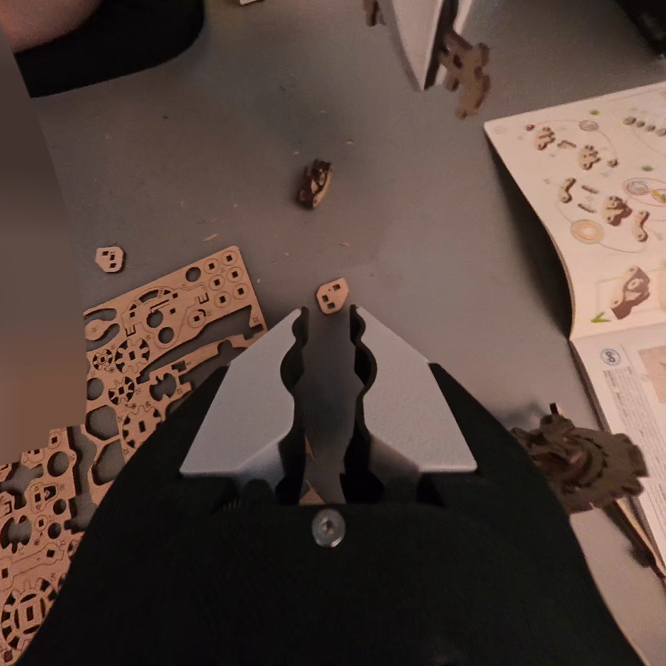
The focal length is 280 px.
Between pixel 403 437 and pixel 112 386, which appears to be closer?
pixel 403 437

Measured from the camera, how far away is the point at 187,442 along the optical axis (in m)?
0.07

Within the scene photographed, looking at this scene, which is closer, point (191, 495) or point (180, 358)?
point (191, 495)

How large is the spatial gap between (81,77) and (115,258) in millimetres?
171

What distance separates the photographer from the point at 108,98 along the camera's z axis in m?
0.22

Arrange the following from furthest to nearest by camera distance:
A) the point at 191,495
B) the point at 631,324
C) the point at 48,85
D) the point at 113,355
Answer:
the point at 48,85 → the point at 113,355 → the point at 631,324 → the point at 191,495

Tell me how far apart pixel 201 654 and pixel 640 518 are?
18.8cm

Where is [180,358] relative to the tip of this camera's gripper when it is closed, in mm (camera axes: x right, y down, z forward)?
(-87, 28, 10)

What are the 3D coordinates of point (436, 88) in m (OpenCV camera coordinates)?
(0.072, -0.170, 0.194)

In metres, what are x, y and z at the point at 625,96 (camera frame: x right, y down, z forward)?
(0.185, -0.149, 0.176)

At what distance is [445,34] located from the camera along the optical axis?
0.305 ft

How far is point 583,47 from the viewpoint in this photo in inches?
7.48

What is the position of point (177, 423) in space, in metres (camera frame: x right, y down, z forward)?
(-0.041, 0.024, 0.074)

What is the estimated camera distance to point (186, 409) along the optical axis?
0.257 ft

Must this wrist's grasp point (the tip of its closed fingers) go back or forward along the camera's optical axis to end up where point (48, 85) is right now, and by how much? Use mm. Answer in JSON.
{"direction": "forward", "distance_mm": 72}

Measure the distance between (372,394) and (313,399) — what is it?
0.254 feet

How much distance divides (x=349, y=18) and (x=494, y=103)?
0.443ft

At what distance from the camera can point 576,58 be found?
0.618ft

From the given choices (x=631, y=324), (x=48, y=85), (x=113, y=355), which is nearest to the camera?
(x=631, y=324)

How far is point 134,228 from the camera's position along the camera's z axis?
0.19 metres

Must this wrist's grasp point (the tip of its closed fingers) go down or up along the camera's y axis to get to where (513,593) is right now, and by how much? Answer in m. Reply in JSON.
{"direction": "down", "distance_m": 0.053}

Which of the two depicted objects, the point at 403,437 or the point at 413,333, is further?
the point at 413,333

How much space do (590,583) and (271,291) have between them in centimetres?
16.3

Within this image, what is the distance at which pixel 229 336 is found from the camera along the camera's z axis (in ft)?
0.54

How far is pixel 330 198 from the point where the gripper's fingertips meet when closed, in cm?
8.0

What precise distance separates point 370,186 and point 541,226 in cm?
10.5

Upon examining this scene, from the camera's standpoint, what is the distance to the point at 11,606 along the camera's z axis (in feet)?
0.47
